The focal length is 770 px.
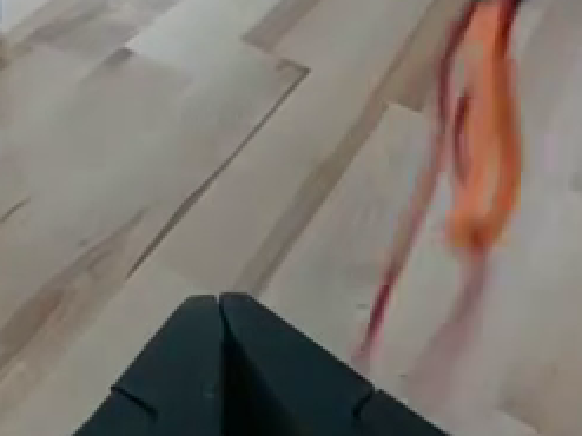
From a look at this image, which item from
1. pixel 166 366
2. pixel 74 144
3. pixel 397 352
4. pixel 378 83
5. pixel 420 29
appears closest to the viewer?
pixel 166 366

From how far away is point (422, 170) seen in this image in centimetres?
36.0

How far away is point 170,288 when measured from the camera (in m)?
0.283

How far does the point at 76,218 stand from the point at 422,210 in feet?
0.484

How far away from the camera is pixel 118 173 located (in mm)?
319

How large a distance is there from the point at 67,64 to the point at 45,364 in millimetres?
174

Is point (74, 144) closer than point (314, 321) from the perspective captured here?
No

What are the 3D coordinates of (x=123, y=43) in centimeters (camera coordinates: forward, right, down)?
(38.8, -8.7, -9.1)

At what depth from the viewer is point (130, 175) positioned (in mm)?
320

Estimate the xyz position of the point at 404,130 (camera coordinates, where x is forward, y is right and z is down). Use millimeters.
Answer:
(379, 52, -42)

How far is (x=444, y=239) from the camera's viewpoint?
332 millimetres

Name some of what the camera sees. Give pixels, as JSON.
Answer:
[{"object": "rubber bands", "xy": [479, 111]}, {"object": "thin lowest strand", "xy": [380, 302]}]

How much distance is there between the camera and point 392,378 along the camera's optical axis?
27.7 centimetres

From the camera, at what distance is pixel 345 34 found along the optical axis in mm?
431

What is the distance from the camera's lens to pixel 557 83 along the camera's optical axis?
43.3cm

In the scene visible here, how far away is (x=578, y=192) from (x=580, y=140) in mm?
41

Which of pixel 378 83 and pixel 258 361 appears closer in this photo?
pixel 258 361

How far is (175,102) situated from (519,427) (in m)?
0.200
